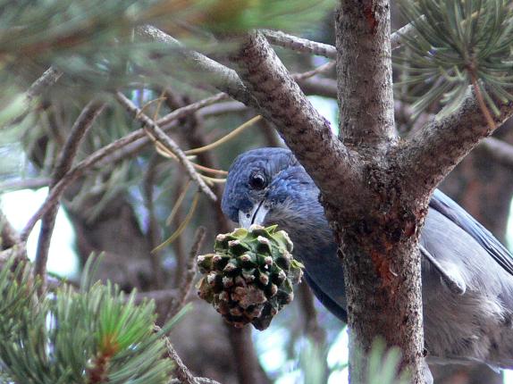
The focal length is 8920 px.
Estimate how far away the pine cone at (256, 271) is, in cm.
366.8
